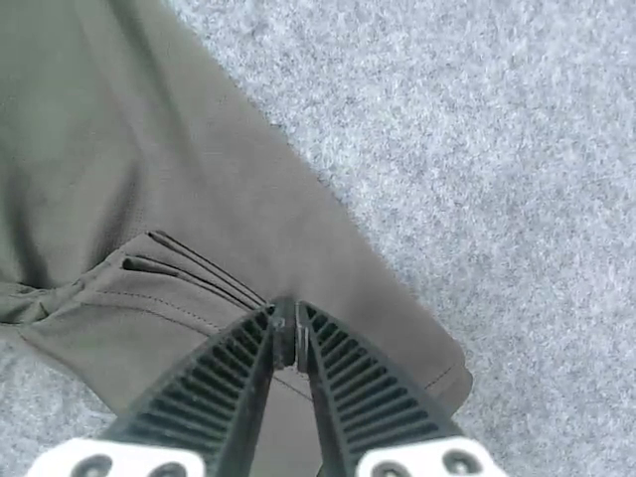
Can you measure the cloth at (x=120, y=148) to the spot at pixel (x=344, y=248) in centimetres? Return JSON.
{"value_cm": 9.7}
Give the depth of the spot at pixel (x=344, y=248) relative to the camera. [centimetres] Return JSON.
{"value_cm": 19.2}
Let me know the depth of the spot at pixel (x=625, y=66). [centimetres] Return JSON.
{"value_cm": 22.9}
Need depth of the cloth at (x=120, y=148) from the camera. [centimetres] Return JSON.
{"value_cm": 17.5}
